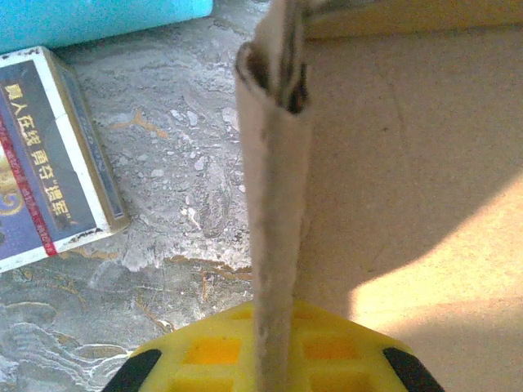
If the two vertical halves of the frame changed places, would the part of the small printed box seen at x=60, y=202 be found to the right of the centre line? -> yes
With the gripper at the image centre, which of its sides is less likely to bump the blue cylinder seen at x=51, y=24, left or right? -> right
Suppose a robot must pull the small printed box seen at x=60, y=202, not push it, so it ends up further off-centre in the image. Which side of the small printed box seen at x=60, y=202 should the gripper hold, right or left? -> left
